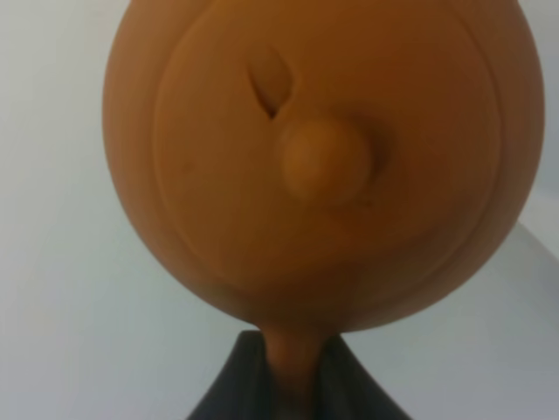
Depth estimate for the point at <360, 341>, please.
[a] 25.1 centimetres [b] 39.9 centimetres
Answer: a
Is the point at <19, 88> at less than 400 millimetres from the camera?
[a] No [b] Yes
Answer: b
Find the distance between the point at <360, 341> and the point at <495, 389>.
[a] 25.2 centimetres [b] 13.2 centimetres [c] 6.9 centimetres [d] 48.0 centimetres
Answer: c
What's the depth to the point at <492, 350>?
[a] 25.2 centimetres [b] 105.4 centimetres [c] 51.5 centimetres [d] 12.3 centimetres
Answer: a
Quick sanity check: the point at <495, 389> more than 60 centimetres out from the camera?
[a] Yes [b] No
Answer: b
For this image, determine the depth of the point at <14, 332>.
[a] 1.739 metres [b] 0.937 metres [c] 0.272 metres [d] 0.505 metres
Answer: c
